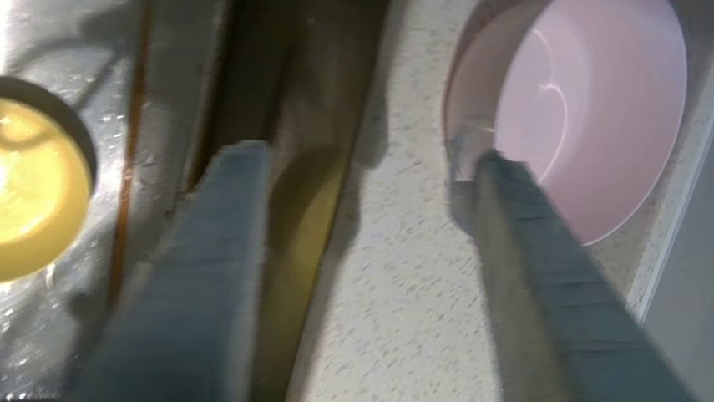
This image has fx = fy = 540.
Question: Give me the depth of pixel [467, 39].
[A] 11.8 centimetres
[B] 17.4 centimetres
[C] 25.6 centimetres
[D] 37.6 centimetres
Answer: [C] 25.6 centimetres

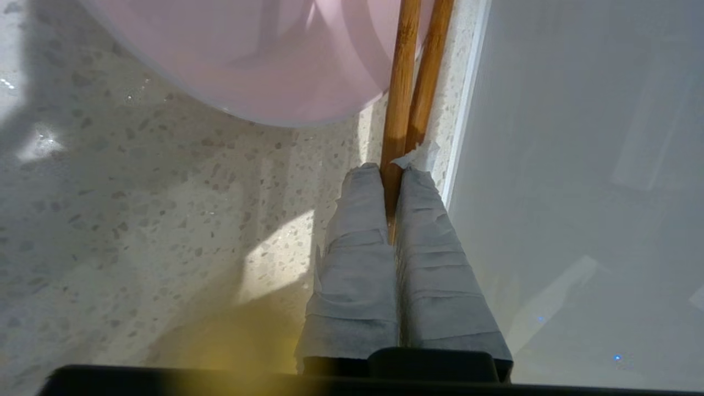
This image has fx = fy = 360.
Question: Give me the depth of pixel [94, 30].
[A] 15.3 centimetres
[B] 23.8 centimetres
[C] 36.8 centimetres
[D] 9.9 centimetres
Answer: [D] 9.9 centimetres

